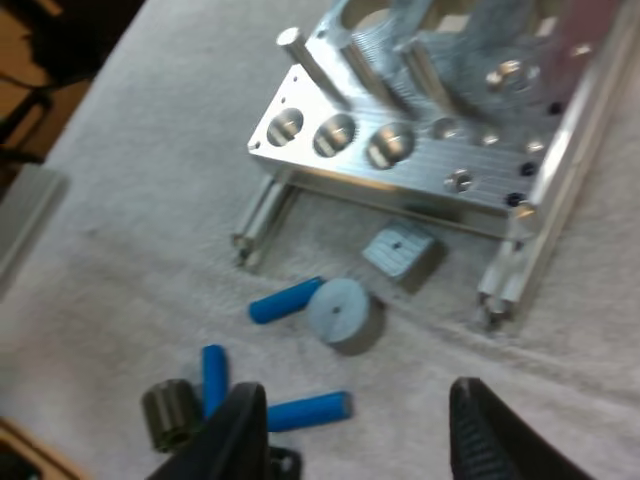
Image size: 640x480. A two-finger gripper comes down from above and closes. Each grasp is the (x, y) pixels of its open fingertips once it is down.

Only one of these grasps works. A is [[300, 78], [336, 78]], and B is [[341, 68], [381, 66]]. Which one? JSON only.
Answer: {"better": "B", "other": "misses"}

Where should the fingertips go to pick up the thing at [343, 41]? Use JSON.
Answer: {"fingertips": [[353, 88], [367, 49]]}

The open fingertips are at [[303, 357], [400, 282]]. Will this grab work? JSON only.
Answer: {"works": false, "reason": "blocked"}

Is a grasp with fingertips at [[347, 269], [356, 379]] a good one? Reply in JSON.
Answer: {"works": true}

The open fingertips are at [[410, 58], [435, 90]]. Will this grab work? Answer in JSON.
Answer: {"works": true}

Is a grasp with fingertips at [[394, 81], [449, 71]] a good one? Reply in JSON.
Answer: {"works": true}

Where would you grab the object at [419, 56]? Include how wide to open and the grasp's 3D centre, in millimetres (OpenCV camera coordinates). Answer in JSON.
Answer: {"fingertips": [[410, 97], [434, 50]], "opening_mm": 41, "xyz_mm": [67, -124, 428]}

